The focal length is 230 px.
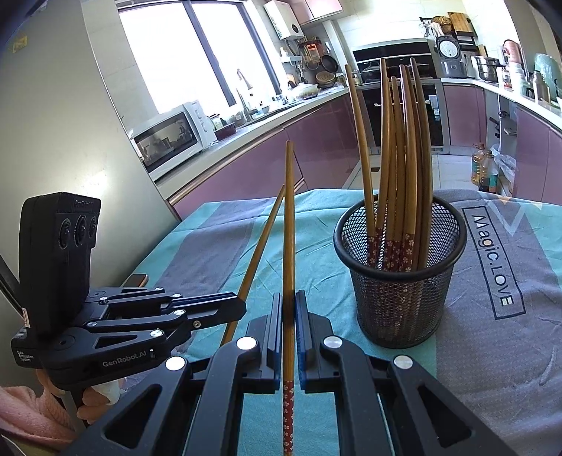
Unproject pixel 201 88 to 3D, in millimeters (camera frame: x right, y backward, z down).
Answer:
(-579, -1358, -1016)

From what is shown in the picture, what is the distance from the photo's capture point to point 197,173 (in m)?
0.709

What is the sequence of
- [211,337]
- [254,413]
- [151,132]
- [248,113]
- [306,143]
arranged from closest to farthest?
[254,413] → [211,337] → [151,132] → [306,143] → [248,113]

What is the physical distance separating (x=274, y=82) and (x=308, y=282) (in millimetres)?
2298

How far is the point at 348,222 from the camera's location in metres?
0.151

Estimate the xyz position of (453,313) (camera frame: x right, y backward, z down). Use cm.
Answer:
(14.2, -13.8, 6.8)

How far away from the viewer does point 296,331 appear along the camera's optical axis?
83mm

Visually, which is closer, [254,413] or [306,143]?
[254,413]

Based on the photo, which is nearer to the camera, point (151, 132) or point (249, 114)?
point (151, 132)

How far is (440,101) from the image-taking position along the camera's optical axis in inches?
53.81

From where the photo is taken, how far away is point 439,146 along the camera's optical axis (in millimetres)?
1642

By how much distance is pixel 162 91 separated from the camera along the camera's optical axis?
3.651 ft

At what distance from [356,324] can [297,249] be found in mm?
129

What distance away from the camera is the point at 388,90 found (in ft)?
0.440

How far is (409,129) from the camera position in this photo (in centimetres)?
13.0

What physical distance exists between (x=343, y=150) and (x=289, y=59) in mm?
1116

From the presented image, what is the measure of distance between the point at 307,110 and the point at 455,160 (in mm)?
1409

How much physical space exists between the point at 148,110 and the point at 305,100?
1.181m

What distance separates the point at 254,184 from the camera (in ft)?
3.008

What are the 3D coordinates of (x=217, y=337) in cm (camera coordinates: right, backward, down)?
(-6.7, -21.3, 11.3)

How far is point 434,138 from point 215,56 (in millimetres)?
1997

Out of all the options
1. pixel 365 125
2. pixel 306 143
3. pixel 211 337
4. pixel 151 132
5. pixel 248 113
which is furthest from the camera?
pixel 365 125

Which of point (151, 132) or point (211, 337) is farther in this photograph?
point (151, 132)
